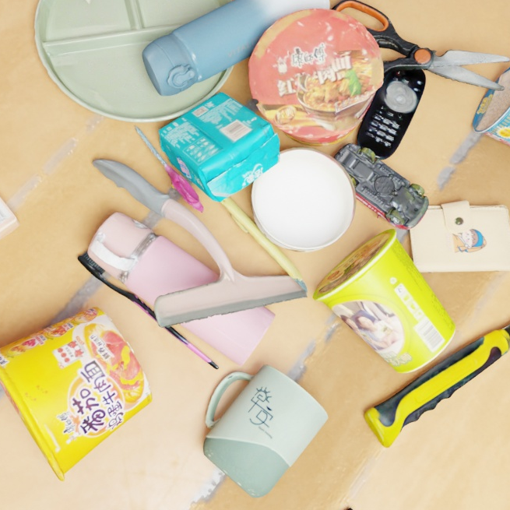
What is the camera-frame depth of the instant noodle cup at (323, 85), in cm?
77.8
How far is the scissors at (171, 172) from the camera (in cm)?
77.2
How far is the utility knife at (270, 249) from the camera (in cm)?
77.5
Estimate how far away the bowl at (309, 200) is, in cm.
78.0
